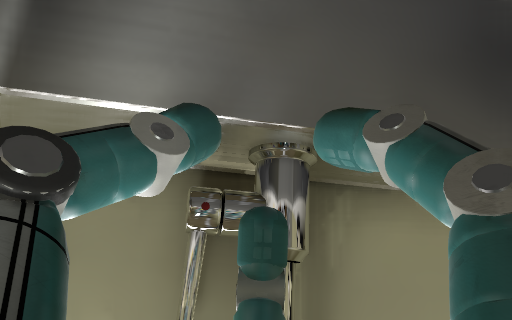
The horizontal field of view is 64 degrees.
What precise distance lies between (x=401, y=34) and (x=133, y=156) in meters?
0.28

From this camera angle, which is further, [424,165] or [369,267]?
[369,267]

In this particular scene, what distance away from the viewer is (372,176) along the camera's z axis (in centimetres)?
36.4

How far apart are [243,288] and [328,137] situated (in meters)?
0.06

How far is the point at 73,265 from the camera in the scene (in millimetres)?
329

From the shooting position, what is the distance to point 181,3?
279 mm

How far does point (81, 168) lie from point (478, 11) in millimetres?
354

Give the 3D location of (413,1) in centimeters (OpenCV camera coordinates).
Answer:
(12.4, -12.5, 32.1)

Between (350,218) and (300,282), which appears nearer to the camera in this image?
(300,282)

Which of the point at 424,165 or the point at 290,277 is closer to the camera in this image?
the point at 424,165

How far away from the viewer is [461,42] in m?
0.32

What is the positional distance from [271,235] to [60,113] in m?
0.19

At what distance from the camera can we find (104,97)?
0.828 ft

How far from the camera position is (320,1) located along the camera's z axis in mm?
303

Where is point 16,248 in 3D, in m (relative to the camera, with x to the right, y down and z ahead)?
(-0.036, 0.013, 0.060)

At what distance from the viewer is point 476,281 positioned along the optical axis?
2.42 inches

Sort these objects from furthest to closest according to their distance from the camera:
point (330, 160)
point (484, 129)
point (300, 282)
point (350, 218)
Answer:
point (350, 218) → point (300, 282) → point (484, 129) → point (330, 160)

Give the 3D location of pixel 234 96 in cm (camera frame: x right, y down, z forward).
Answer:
(-1.4, -4.2, 27.0)

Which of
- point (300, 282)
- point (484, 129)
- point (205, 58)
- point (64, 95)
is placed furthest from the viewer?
point (300, 282)

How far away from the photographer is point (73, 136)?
0.282ft

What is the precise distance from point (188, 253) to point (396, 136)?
0.21 m

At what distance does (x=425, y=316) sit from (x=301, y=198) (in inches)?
7.49

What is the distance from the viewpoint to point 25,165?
0.236 feet
